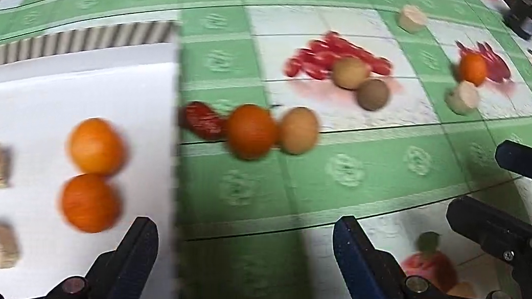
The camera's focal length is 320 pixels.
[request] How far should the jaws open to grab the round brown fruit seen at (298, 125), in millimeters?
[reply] My estimate is 24 millimeters.
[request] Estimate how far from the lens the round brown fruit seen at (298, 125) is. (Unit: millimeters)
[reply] About 176 millimeters from the camera.
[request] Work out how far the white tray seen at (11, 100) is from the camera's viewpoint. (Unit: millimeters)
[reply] Maybe 196 millimeters.
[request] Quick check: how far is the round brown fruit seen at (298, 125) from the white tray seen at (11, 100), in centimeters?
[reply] About 21.6 centimeters apart.
